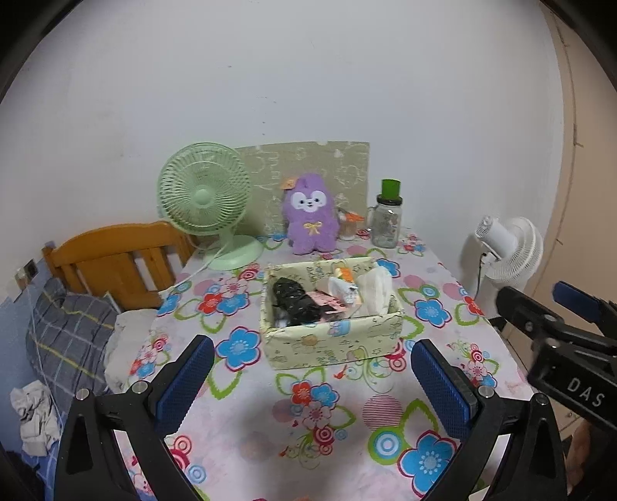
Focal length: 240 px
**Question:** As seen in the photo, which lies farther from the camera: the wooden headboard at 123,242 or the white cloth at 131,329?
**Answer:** The wooden headboard.

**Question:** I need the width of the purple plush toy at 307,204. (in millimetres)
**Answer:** 125 millimetres.

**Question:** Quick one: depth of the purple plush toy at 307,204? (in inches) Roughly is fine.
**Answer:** 24 inches.

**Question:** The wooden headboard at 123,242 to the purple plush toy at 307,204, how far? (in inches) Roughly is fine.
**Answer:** 27 inches.

